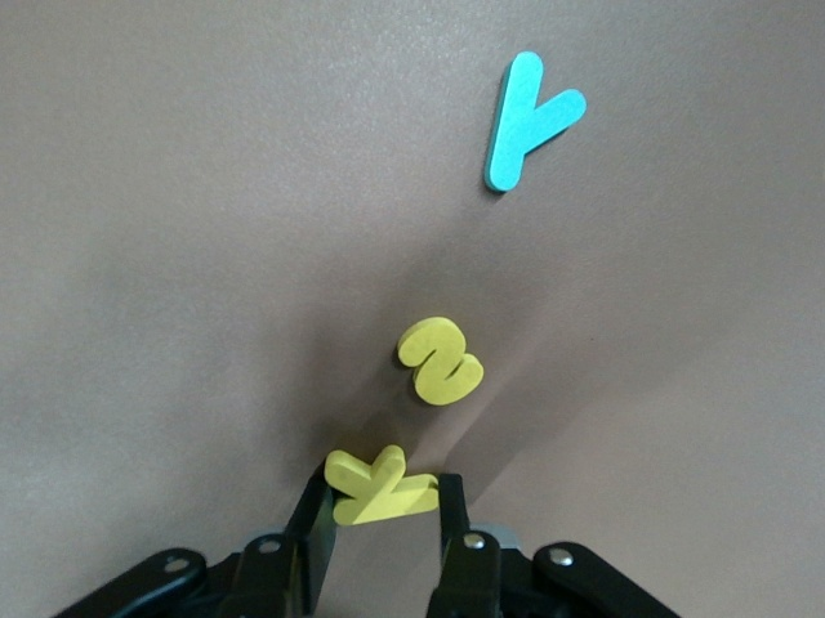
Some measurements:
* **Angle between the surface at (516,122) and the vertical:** 88 degrees
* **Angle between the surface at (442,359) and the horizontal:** 2 degrees
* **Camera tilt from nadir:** 14 degrees
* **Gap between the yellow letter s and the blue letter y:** 0.038 metres
